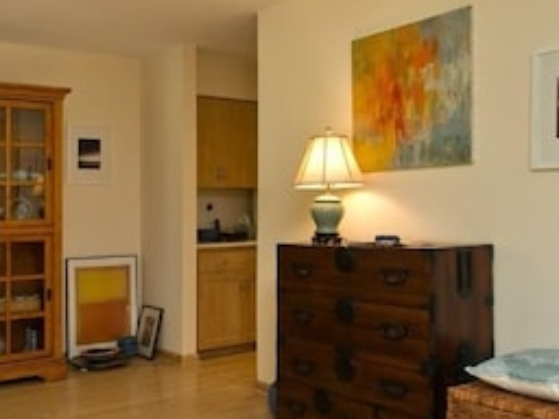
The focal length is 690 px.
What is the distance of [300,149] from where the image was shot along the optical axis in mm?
3967

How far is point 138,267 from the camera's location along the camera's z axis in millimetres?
5395

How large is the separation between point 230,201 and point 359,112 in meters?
2.54

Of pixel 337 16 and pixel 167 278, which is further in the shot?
pixel 167 278

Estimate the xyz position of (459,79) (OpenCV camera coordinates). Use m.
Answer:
(0.78, -0.57, 3.13)

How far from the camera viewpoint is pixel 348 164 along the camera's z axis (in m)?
3.46

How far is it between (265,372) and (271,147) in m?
1.38

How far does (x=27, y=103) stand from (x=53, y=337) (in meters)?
1.58

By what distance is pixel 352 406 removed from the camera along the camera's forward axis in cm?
304

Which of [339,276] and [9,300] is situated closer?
[339,276]

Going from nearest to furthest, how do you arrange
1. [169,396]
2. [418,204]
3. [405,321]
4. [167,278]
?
1. [405,321]
2. [418,204]
3. [169,396]
4. [167,278]

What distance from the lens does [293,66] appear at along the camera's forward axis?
3999 millimetres

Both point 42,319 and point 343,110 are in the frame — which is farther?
point 42,319

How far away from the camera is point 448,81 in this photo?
317 cm

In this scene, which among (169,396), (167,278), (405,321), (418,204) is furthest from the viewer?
(167,278)

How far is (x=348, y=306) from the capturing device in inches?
120

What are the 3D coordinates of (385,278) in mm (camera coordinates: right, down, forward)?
(422, 281, 2882)

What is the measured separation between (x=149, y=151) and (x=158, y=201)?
16.8 inches

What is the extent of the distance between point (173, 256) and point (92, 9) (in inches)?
74.5

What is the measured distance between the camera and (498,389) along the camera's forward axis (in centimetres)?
256

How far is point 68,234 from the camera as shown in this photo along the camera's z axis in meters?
5.11

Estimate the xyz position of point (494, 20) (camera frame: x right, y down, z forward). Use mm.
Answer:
(887, -790, 3008)

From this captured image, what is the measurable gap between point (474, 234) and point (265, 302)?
150 cm
